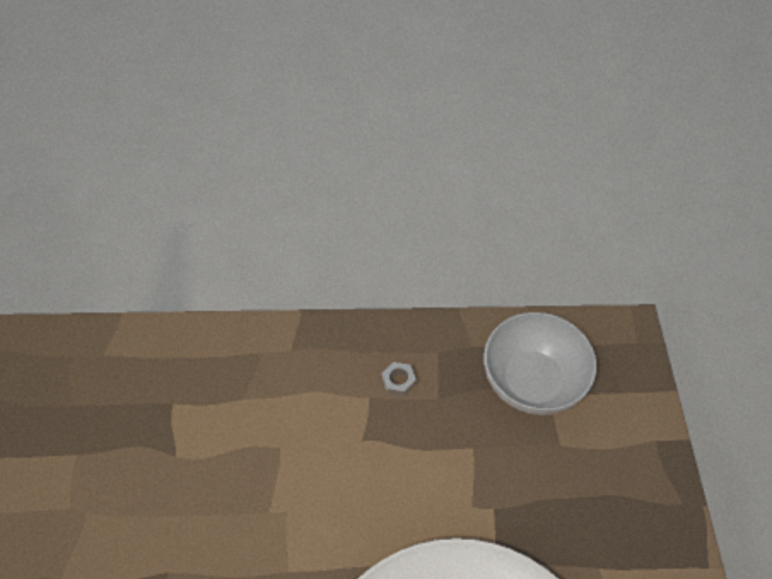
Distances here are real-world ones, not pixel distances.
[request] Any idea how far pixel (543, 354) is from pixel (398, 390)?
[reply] 16.9 cm
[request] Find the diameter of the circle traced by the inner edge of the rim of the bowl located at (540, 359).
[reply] 11.1 cm
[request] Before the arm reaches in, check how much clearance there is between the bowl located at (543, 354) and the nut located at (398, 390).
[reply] 7.4 cm
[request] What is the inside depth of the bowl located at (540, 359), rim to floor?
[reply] 3.9 cm
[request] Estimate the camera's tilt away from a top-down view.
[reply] 35 deg
